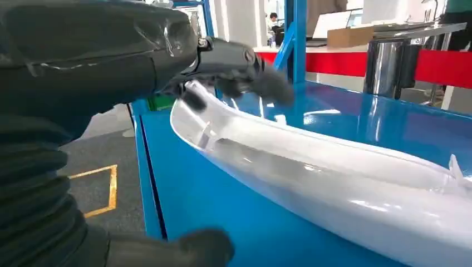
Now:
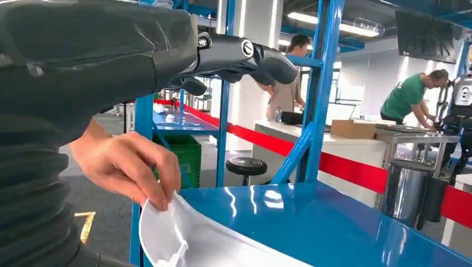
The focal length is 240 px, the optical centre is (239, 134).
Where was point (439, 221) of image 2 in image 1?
[415, 86]
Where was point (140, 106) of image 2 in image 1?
hidden
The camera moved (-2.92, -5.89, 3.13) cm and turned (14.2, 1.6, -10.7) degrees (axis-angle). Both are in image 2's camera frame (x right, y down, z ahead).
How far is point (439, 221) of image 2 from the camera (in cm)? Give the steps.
Same point in image 1: (415, 86)
Lens distortion: small
With the camera's turn undone = (415, 86) rotated by (-14.2, -1.6, 10.7) degrees = (405, 178)
Parallax in y = 178 - 221 = -43 px
Pixels from centre = 178 - 134 = 44 px
Depth = (focal length × move down - pixels from centre × move ahead) / parallax = (240 × (-5.89) - 44 × 3.13) / (-43) = (-1413.6 - 137.72) / (-43) = -1551.32 / (-43) = 36.1 cm
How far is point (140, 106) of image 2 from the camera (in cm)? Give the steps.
Same point in image 1: hidden, so can't triangulate
Depth ≈ 39.1 cm
